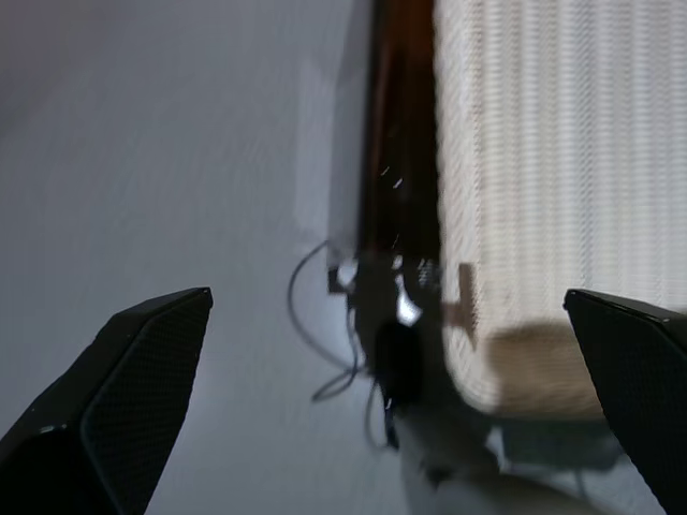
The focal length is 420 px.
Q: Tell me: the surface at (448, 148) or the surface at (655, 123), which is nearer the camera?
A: The surface at (448, 148).
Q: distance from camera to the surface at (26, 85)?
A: Close to 65.3 centimetres.
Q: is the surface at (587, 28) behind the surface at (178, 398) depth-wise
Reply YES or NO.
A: YES.
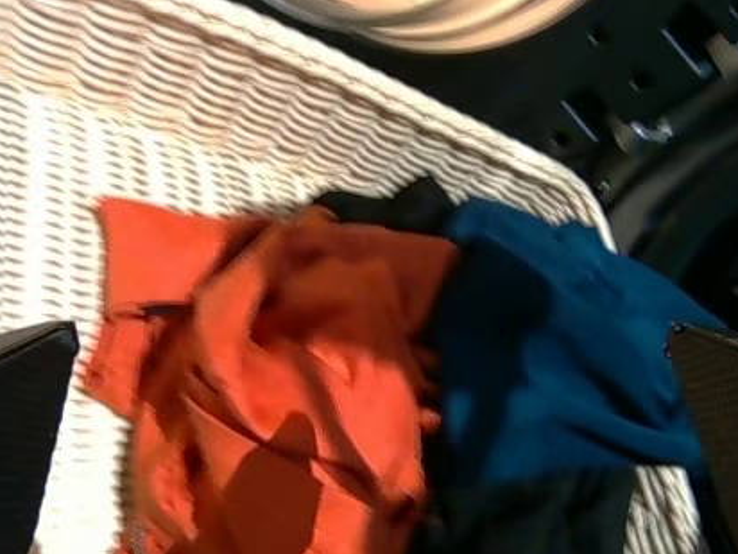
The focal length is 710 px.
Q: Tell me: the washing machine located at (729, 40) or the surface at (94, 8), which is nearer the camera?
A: The surface at (94, 8).
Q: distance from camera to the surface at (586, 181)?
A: Close to 42.3 centimetres.
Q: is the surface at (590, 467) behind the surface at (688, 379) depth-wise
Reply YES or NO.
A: YES.
